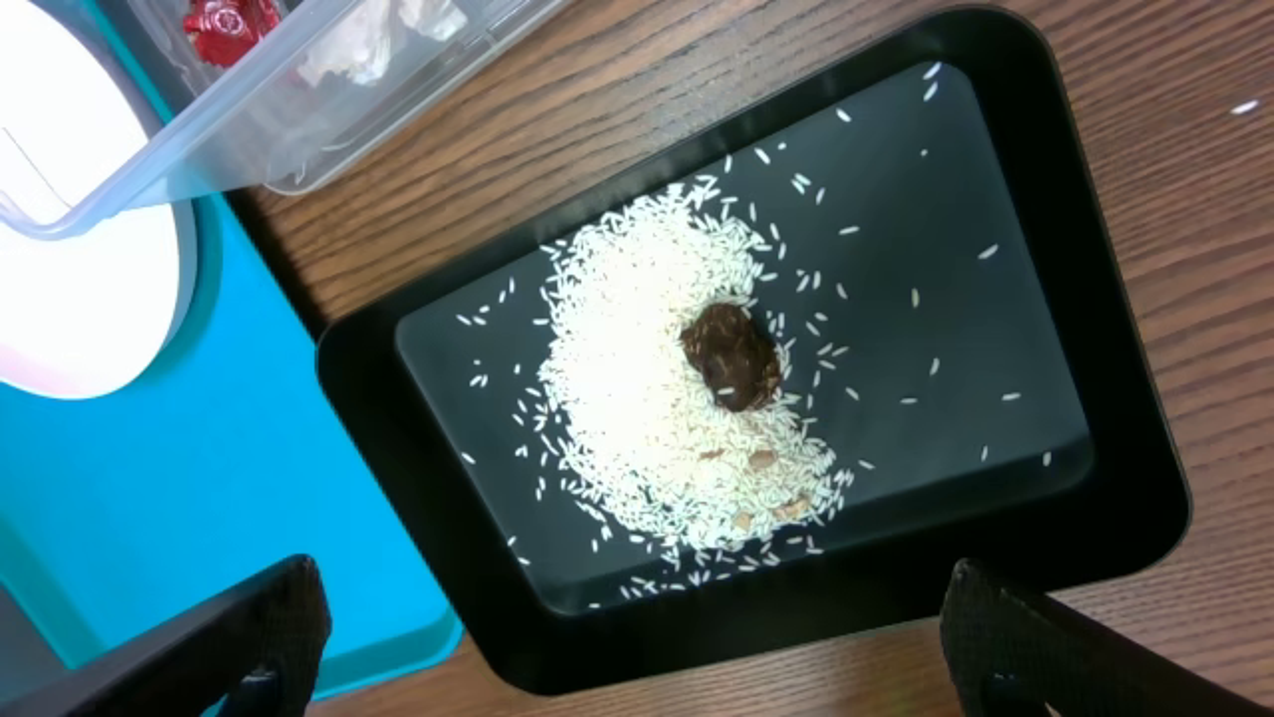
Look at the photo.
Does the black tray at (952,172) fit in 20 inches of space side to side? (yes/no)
Yes
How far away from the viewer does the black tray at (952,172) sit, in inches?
The black tray at (952,172) has a depth from the camera of 8.5 inches.
